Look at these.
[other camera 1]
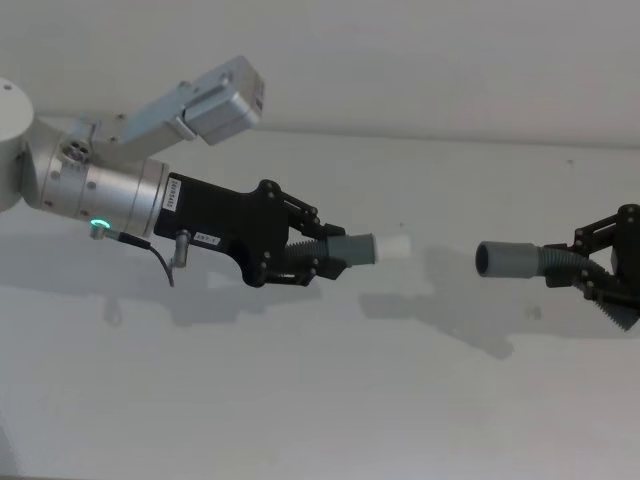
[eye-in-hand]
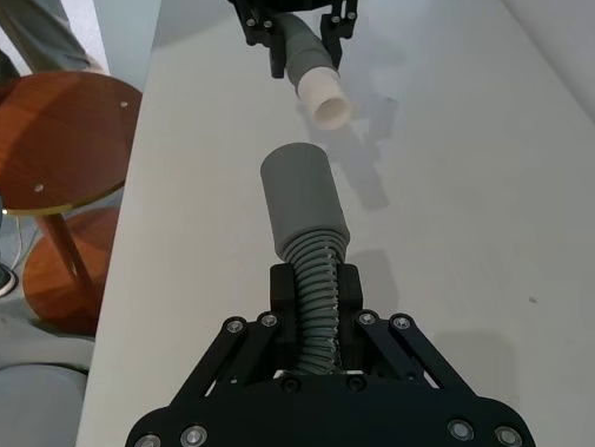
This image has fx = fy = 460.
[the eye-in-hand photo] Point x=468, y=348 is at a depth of 326 mm.
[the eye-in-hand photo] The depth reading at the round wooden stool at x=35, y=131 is 743 mm.
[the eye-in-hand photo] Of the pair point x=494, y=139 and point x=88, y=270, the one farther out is point x=88, y=270.
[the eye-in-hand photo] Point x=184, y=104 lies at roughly 501 mm from the camera.
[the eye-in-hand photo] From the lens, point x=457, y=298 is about 352 mm away.
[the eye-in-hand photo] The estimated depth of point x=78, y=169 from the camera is 688 mm.
